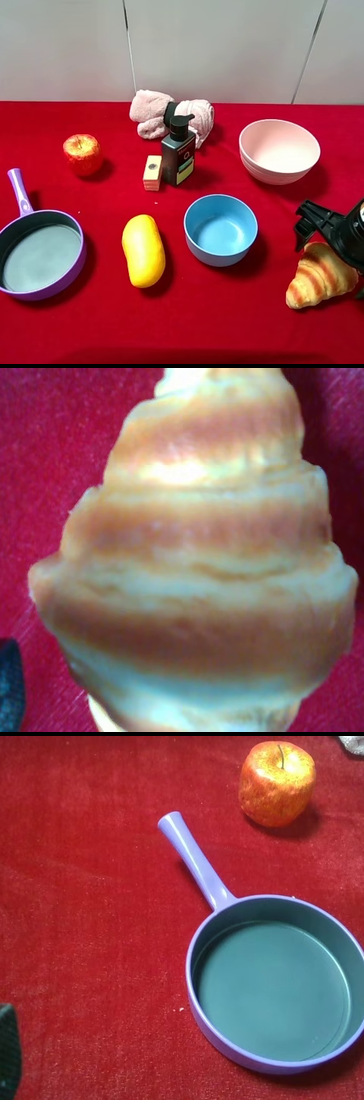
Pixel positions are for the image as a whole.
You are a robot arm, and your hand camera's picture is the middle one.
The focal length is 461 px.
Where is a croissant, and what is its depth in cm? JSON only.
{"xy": [198, 565], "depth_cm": 9.7}
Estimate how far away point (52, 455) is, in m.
0.136
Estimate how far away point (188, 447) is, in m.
0.099
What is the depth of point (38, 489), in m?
0.139
